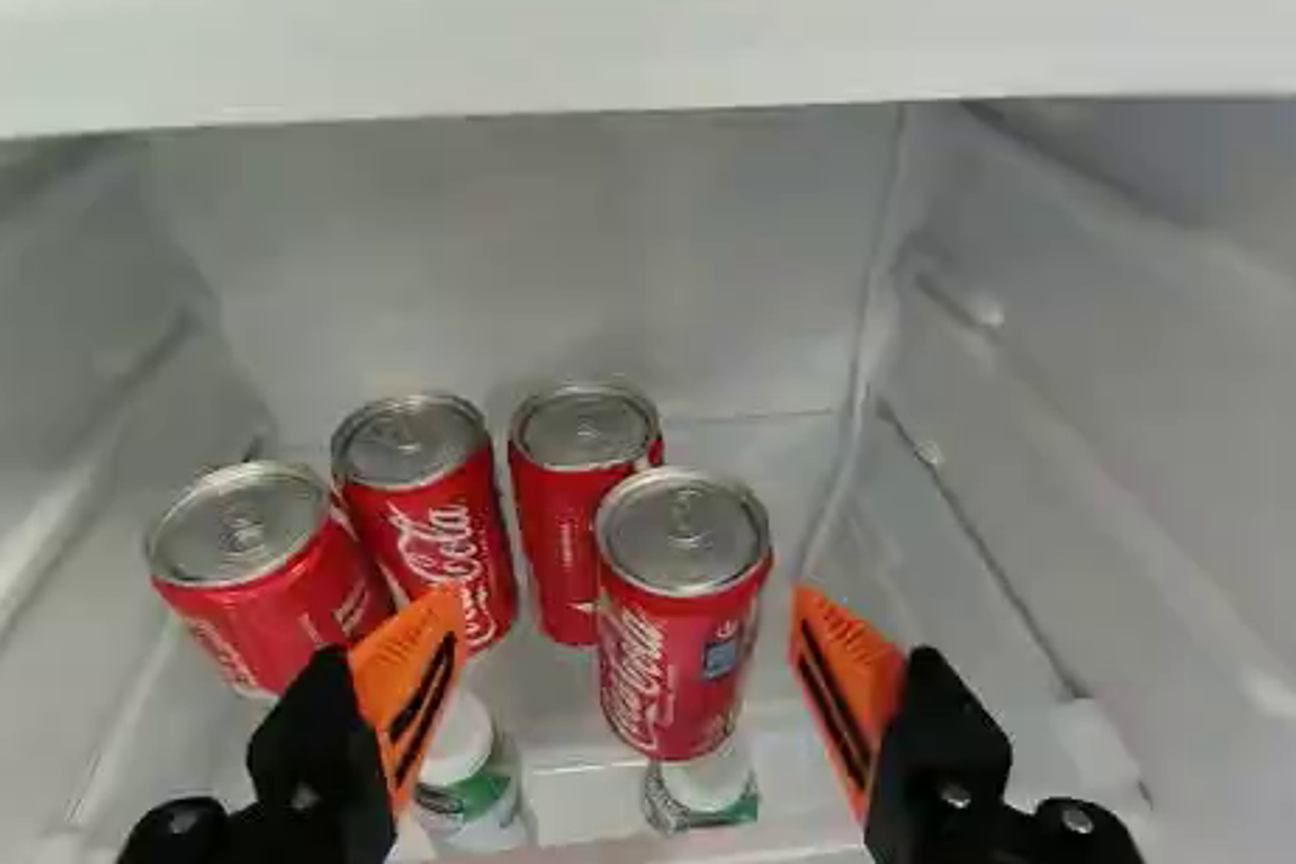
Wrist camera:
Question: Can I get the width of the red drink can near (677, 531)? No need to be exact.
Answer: 5 cm

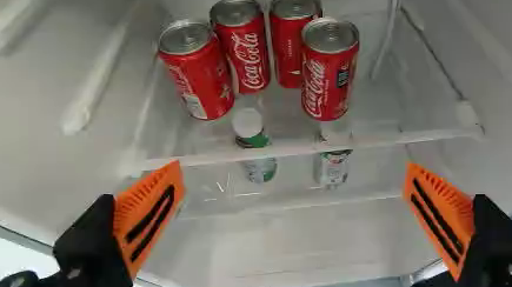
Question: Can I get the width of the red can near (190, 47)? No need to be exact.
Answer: 5 cm

